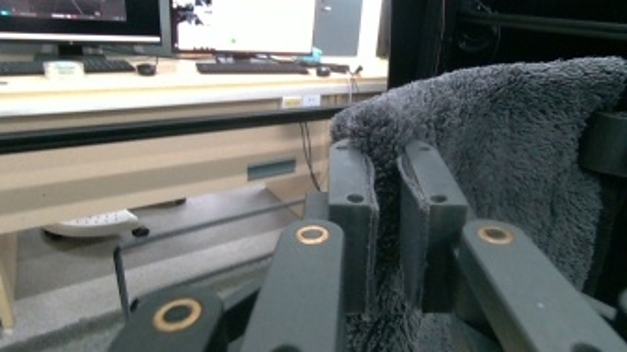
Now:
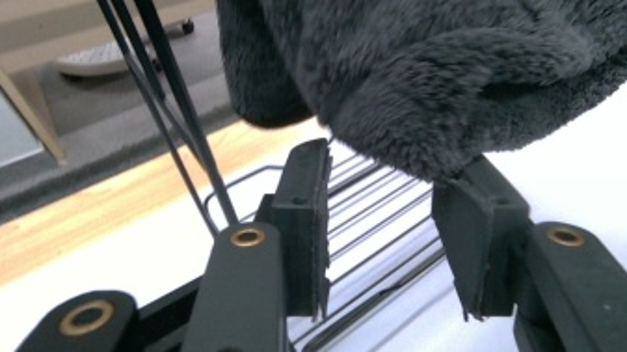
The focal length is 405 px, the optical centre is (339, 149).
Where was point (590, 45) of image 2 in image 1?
moved
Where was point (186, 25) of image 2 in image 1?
[180, 200]
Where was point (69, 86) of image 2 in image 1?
[47, 244]
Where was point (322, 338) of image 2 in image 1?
out of view
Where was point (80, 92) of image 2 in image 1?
[56, 252]
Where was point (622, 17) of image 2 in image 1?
moved
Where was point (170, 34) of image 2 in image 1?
[161, 203]
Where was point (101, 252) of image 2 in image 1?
out of view
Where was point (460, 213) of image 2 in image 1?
on the gripper
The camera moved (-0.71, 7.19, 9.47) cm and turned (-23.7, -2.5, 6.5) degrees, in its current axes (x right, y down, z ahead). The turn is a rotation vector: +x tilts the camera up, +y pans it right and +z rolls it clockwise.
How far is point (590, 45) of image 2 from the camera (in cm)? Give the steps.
In image 1: it moved, so can't triangulate
Estimated depth ≈ 11.1 cm
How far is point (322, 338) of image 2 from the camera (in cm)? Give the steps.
In image 1: out of view, so can't triangulate
Estimated depth ≈ 28.0 cm
